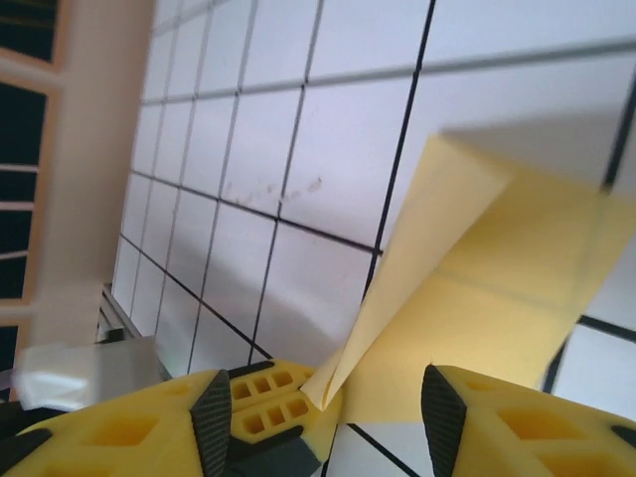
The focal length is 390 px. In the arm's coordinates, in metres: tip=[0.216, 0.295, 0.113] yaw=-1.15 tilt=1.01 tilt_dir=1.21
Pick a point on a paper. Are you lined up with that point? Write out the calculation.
Paper: at (489, 302)
Going straight down, the gripper lands at: (518, 352)
Gap right in the picture ≈ -0.010 m
Gap up in the picture ≈ 0.020 m
Picture right, in the arm's axes = (cos(yaw), sin(yaw)) = (cos(-1.15), sin(-1.15)) = (0.408, -0.913)
Picture up, in the arm's axes = (-sin(yaw), cos(yaw)) = (0.913, 0.408)
Move = gap right · picture right + gap up · picture up = -0.010 · (0.408, -0.913) + 0.020 · (0.913, 0.408) = (0.014, 0.017) m
Goal = tip + move = (0.216, 0.295) + (0.014, 0.017) = (0.230, 0.312) m
Length of the move = √(0.014² + 0.017²) = 0.022 m
Lined up (within 0.02 m)? 0.022 ≥ 0.02, so no
